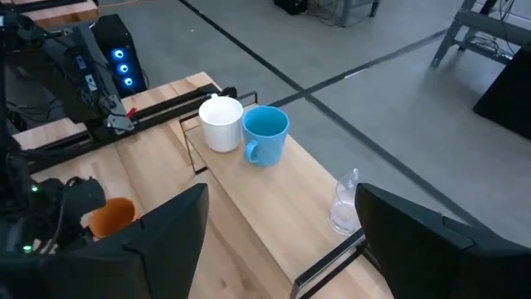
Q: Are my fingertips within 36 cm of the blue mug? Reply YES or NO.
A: NO
